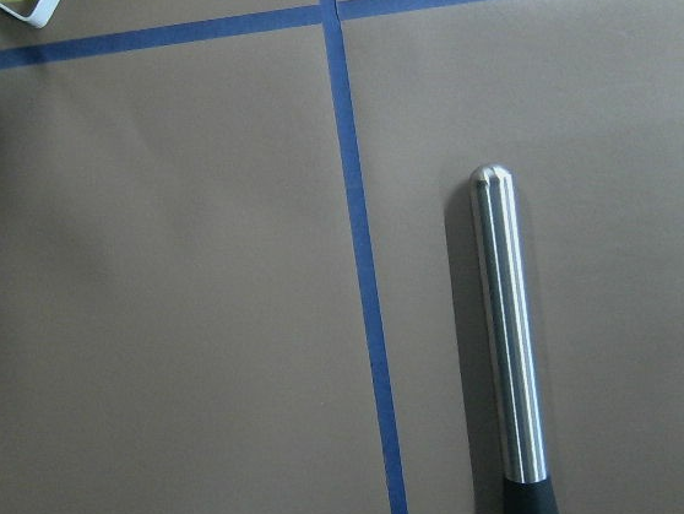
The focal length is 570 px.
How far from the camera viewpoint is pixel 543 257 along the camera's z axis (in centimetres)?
32.4

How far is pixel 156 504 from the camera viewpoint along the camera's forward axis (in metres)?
0.328

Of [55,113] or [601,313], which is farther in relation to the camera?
[601,313]

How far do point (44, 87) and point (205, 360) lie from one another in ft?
0.561

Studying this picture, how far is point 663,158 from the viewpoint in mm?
321

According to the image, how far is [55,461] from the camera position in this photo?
0.323 metres

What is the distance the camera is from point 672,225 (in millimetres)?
325

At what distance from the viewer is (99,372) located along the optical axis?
0.319 m

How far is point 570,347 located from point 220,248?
0.680 ft

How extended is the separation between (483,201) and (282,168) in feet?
0.360

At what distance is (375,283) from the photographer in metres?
0.321

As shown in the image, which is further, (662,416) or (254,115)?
(662,416)

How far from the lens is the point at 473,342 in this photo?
327 mm

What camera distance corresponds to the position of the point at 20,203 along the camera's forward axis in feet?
1.009

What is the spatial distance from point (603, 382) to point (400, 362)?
0.119 metres

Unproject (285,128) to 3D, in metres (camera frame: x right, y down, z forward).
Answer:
(-0.031, -0.070, 0.310)

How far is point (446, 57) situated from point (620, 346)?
0.192m

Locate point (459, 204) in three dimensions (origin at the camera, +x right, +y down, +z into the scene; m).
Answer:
(0.065, -0.029, 0.319)

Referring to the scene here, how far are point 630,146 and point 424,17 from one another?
0.135m

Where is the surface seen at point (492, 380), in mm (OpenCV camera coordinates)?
(85, 70, 325)
